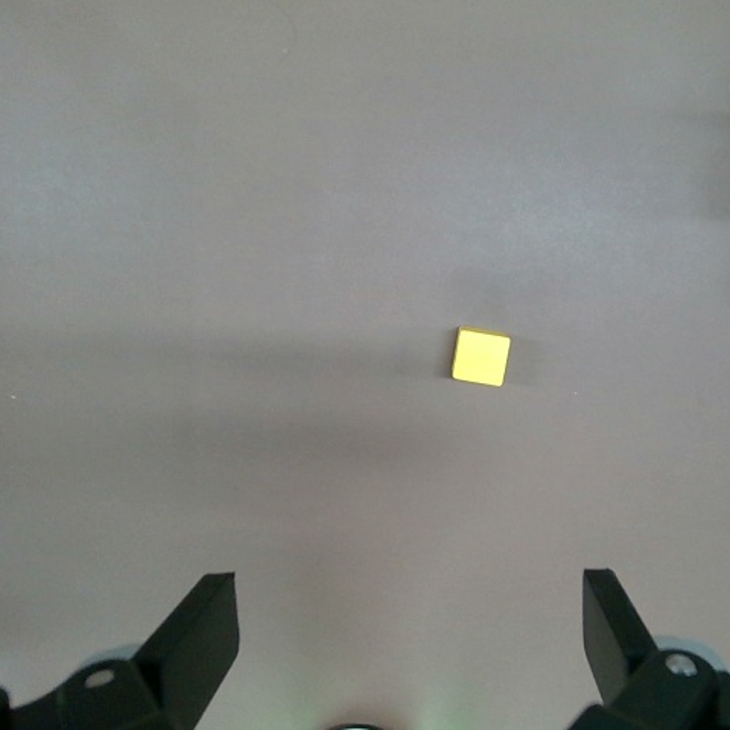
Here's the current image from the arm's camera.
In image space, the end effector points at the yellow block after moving up.
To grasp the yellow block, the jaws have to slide right.
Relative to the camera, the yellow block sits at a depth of 58.0 cm.
